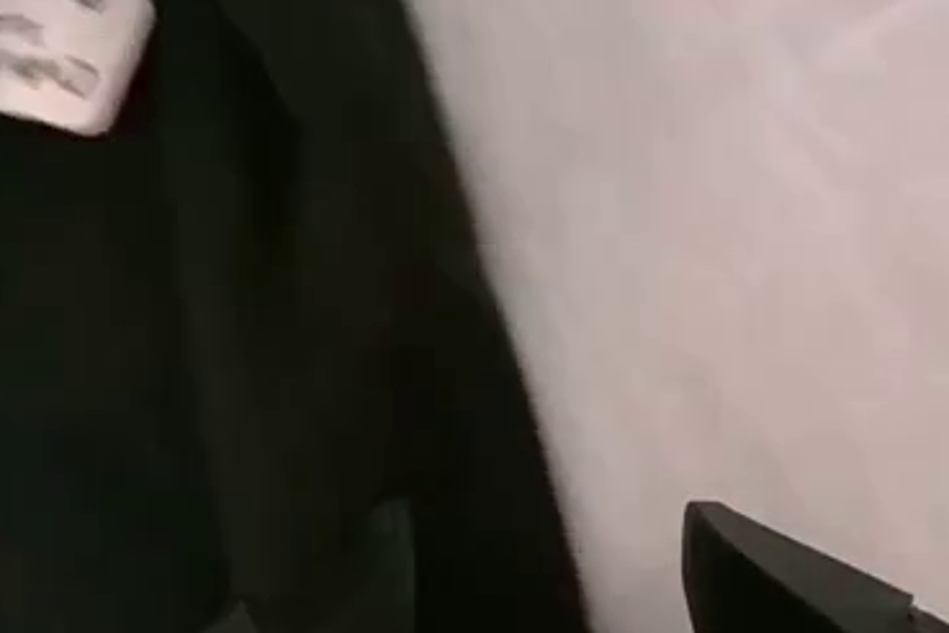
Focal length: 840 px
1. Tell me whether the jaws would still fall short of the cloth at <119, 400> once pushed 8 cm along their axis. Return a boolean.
False
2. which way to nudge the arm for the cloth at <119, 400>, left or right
From what I can see, left.
